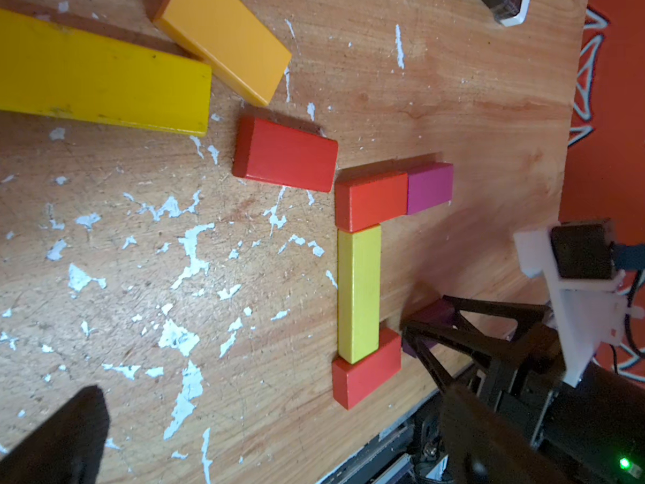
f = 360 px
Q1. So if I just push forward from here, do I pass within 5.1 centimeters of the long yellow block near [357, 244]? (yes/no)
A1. No.

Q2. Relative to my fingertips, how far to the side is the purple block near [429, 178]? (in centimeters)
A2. Taken left-right from the claw, the purple block near [429, 178] is located 11.7 centimeters to the right.

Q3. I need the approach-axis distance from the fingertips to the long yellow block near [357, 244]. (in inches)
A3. Counting only the direction the gripper points, the long yellow block near [357, 244] is ahead of the jaw tips by 5.3 inches.

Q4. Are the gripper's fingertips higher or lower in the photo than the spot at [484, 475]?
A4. The gripper's fingertips are higher in the photo.

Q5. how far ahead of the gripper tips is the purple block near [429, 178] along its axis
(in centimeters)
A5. The fingertips would draw even with the purple block near [429, 178] after a forward move of 18.4 centimeters.

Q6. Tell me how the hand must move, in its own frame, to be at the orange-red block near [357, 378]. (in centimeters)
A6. The hand-frame displacement from the fingertips to the orange-red block near [357, 378] is 6.0 centimeters to the right, 13.1 centimeters down and 11.0 centimeters forward.

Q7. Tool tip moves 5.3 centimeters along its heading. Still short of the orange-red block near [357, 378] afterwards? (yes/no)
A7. Yes.

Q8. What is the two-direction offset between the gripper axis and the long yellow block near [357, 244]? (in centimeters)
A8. The in-plane displacement from the gripper axis to the long yellow block near [357, 244] amounts to 5.6 centimeters to the right and 4.2 centimeters down.

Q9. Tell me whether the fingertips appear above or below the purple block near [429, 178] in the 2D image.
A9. In the 2D image, the fingertips are below the purple block near [429, 178].

